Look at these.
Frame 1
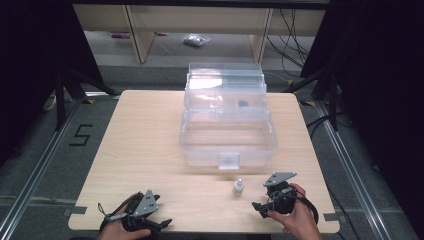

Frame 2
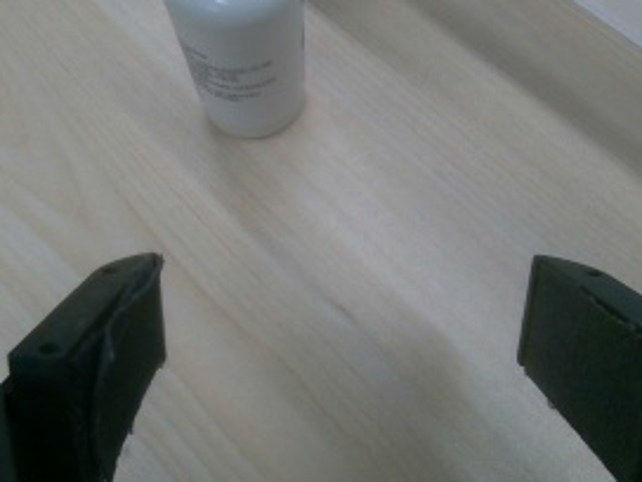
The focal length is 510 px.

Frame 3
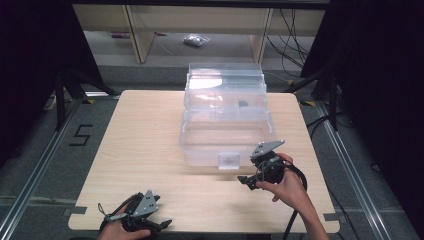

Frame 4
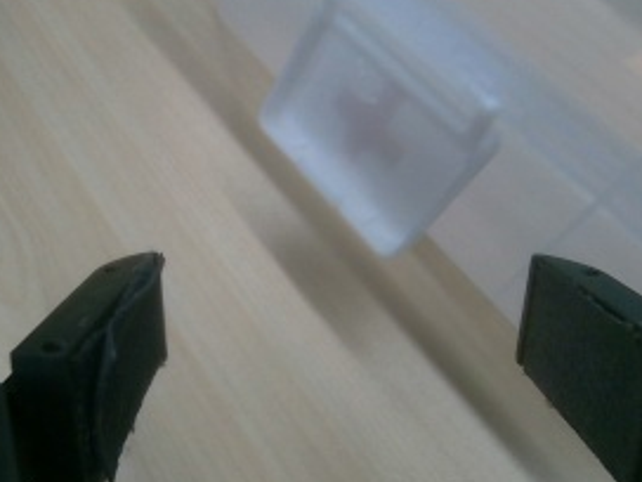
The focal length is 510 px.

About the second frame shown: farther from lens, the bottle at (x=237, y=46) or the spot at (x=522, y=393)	the spot at (x=522, y=393)
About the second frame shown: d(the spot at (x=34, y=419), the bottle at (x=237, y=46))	3.2 in
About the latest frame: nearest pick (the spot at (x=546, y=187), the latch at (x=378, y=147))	the latch at (x=378, y=147)
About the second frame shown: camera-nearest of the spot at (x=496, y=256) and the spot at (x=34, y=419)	the spot at (x=34, y=419)
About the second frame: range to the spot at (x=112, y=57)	6.1 in
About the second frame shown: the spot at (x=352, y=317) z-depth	5.3 in
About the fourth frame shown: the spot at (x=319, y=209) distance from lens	8.7 in
